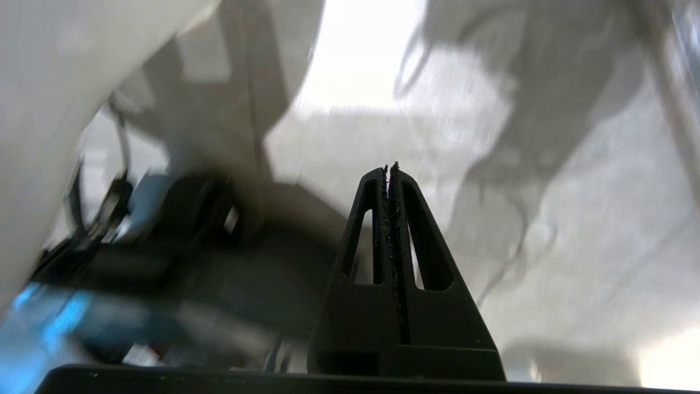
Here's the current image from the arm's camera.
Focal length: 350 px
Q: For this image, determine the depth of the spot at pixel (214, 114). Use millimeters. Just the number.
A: 508
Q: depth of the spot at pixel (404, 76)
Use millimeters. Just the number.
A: 405
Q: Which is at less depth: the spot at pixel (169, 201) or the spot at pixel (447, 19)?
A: spot at pixel (447, 19)
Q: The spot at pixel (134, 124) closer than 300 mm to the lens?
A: No.
